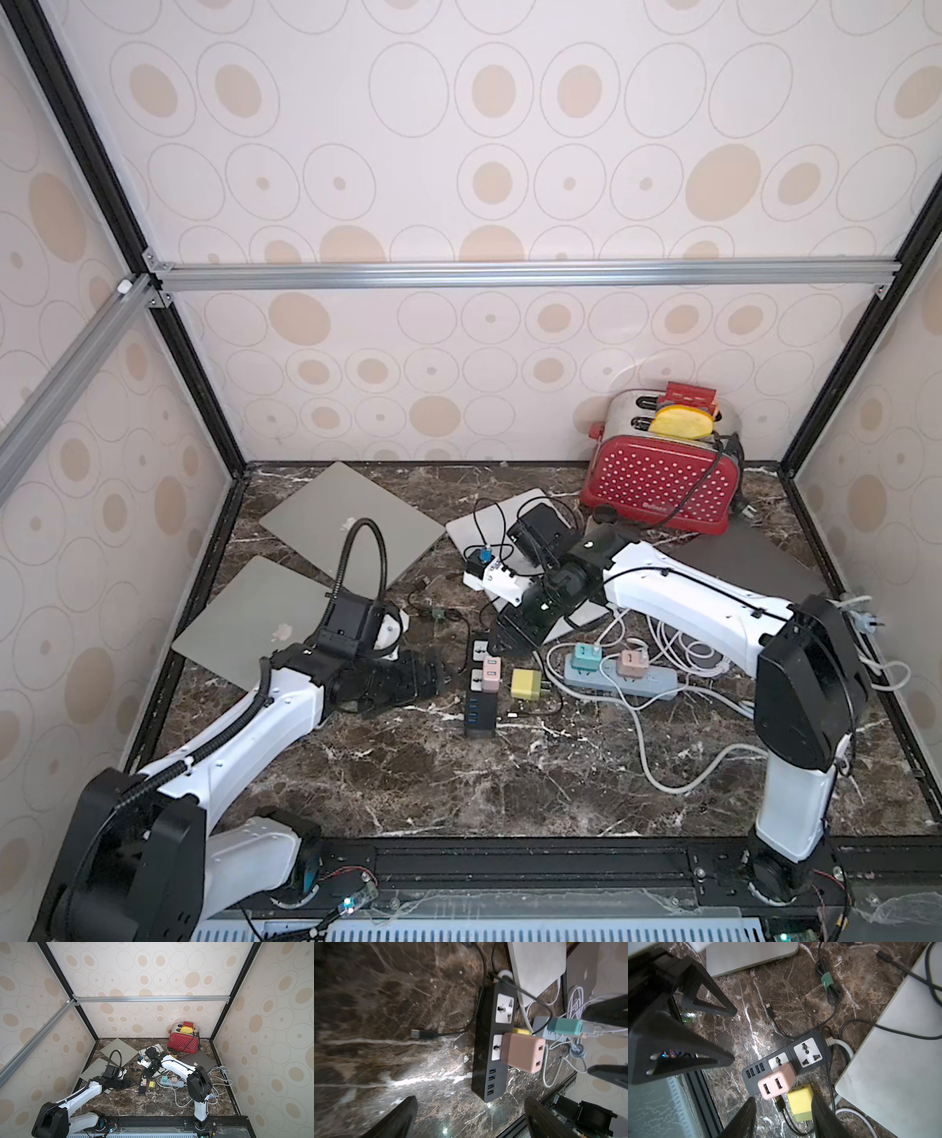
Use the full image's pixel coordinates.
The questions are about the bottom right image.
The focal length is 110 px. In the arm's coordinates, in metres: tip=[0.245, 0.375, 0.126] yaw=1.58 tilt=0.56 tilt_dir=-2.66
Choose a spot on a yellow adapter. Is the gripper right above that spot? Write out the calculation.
Yellow adapter: at (801, 1101)
Spot straight below the gripper: (795, 1081)
Gap right in the picture ≈ 0.003 m
Gap up in the picture ≈ -0.040 m
Picture right, in the arm's axes = (cos(yaw), sin(yaw)) = (cos(1.58), sin(1.58)) = (-0.009, 1.000)
Picture up, in the arm's axes = (-sin(yaw), cos(yaw)) = (-1.000, -0.009)
Move = gap right × picture right + gap up × picture up = 0.003 × (-0.009, 1.000) + (-0.040) × (-1.000, -0.009) = (0.040, 0.003) m
Target = tip + move = (0.245, 0.375) + (0.040, 0.003) = (0.285, 0.378) m
Length of the move = √(0.040² + 0.003²) = 0.040 m
Lined up (within 0.02 m)? 0.040 ≥ 0.02, so no
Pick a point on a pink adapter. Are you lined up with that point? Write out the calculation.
Pink adapter: at (777, 1081)
Spot straight below the gripper: (795, 1081)
Gap right in the picture ≈ -0.021 m
Gap up in the picture ≈ 0.003 m
Picture right, in the arm's axes = (cos(yaw), sin(yaw)) = (cos(1.58), sin(1.58)) = (-0.009, 1.000)
Picture up, in the arm's axes = (-sin(yaw), cos(yaw)) = (-1.000, -0.009)
Move = gap right × picture right + gap up × picture up = -0.021 × (-0.009, 1.000) + 0.003 × (-1.000, -0.009) = (-0.003, -0.021) m
Target = tip + move = (0.245, 0.375) + (-0.003, -0.021) = (0.242, 0.354) m
Length of the move = √((-0.003)² + (-0.021)²) = 0.021 m
Lined up (within 0.02 m)? 0.021 ≥ 0.02, so no
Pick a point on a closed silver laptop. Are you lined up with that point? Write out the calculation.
Closed silver laptop: at (752, 957)
Spot straight below the gripper: (795, 1081)
Gap right in the picture ≈ -0.096 m
Gap up in the picture ≈ 0.206 m
Picture right, in the arm's axes = (cos(yaw), sin(yaw)) = (cos(1.58), sin(1.58)) = (-0.009, 1.000)
Picture up, in the arm's axes = (-sin(yaw), cos(yaw)) = (-1.000, -0.009)
Move = gap right × picture right + gap up × picture up = -0.096 × (-0.009, 1.000) + 0.206 × (-1.000, -0.009) = (-0.205, -0.098) m
Target = tip + move = (0.245, 0.375) + (-0.205, -0.098) = (0.040, 0.277) m
Length of the move = √((-0.205)² + (-0.098)²) = 0.227 m
Lined up (within 0.02 m)? 0.227 ≥ 0.02, so no
